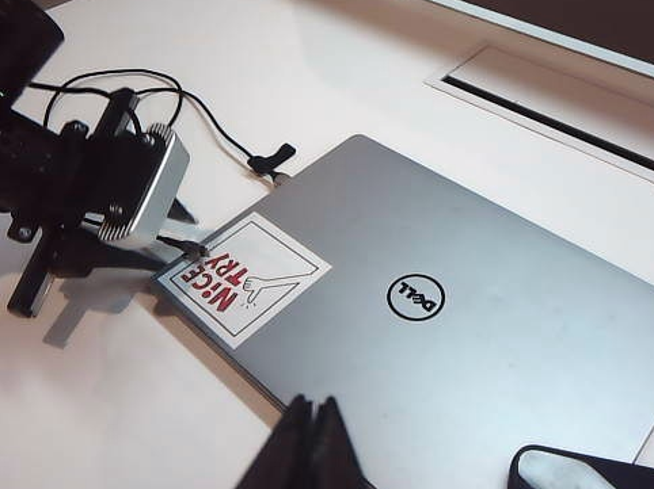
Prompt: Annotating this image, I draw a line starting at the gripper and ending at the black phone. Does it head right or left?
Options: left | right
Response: right

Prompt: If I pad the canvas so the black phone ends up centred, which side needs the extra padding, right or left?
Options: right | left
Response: right

